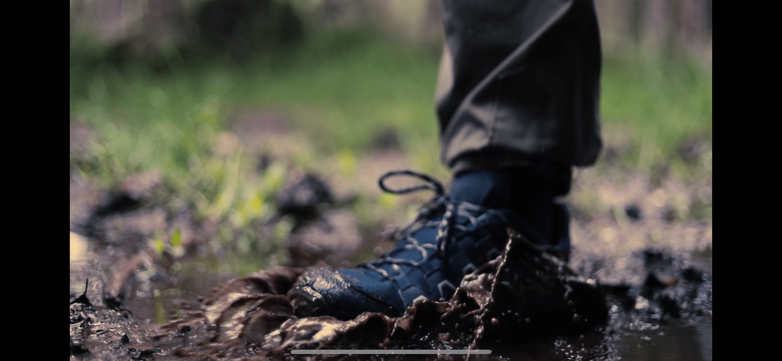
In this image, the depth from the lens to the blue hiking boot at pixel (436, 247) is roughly 633 millimetres.
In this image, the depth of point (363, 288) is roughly 587 millimetres.
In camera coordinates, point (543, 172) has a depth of 658 millimetres.
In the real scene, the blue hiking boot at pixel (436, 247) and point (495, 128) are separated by 141 millimetres, point to point.
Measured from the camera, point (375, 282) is 601 millimetres away.
